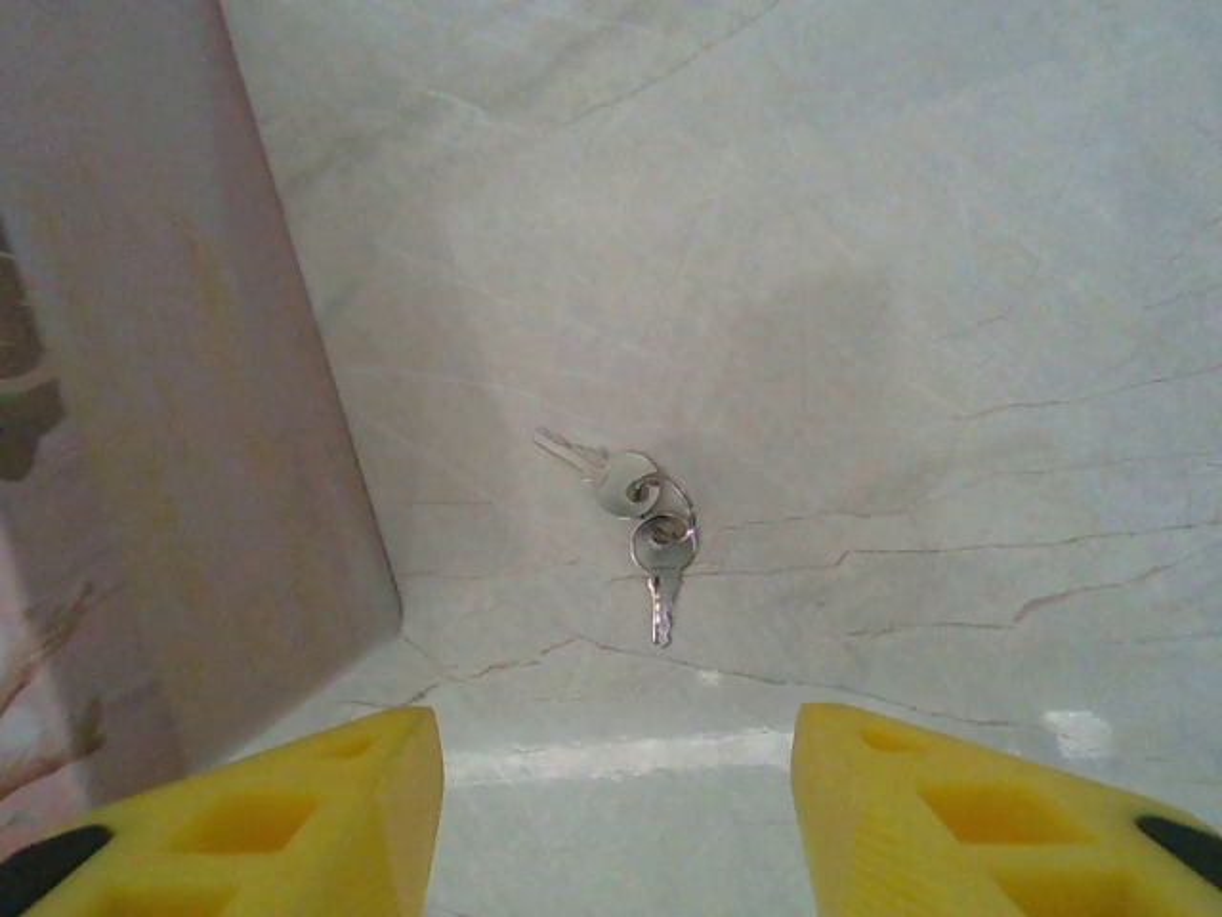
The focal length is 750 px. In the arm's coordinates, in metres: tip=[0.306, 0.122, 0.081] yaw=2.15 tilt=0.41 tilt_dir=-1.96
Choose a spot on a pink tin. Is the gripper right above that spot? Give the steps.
Pink tin: at (174, 440)
Where the gripper would land: (691, 584)
Offset right in the image ≈ -0.081 m
Offset up in the image ≈ 0.035 m
Image right, in the arm's axes = (cos(yaw), sin(yaw)) = (cos(2.15), sin(2.15)) = (-0.547, 0.837)
Image up, in the arm's axes = (-sin(yaw), cos(yaw)) = (-0.837, -0.547)
Move = offset right × image right + offset up × image up = -0.081 × (-0.547, 0.837) + 0.035 × (-0.837, -0.547) = (0.015, -0.087) m
New position = tip + move = (0.306, 0.122) + (0.015, -0.087) = (0.321, 0.035) m
Length of the move = √(0.015² + (-0.087)²) = 0.088 m
Lined up (within 0.02 m)? 0.088 ≥ 0.02, so no
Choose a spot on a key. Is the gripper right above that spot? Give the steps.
Key: at (621, 484)
Where the gripper would land: (691, 584)
Offset right in the image ≈ -0.015 m
Offset up in the image ≈ 0.022 m
Image right, in the arm's axes = (cos(yaw), sin(yaw)) = (cos(2.15), sin(2.15)) = (-0.547, 0.837)
Image up, in the arm's axes = (-sin(yaw), cos(yaw)) = (-0.837, -0.547)
Move = offset right × image right + offset up × image up = -0.015 × (-0.547, 0.837) + 0.022 × (-0.837, -0.547) = (-0.010, -0.025) m
New position = tip + move = (0.306, 0.122) + (-0.010, -0.025) = (0.296, 0.097) m
Length of the move = √((-0.010)² + (-0.025)²) = 0.027 m
Lined up (within 0.02 m)? 0.027 ≥ 0.02, so no
